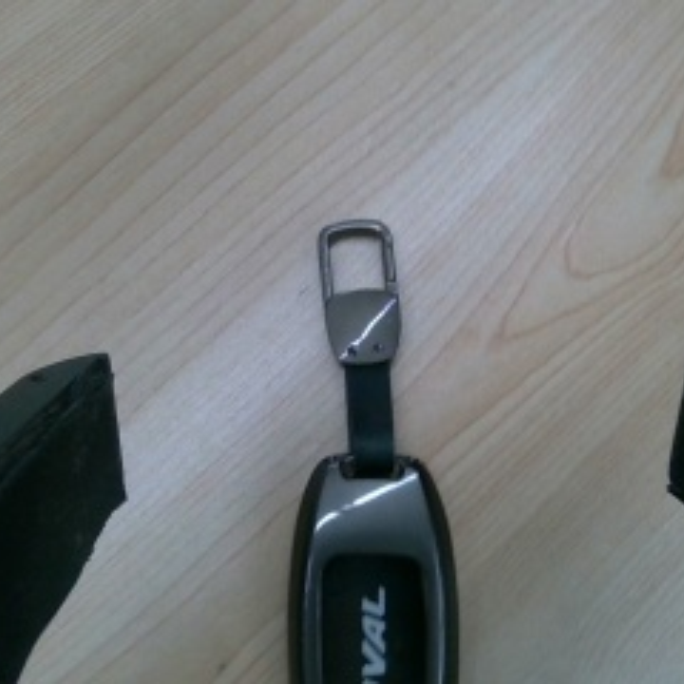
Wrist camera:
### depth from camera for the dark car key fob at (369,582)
0.153 meters.

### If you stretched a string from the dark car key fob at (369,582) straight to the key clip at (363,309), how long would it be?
About 0.071 meters.

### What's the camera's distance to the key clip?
Maybe 0.170 meters.

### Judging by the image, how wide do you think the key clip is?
Something like 0.021 meters.

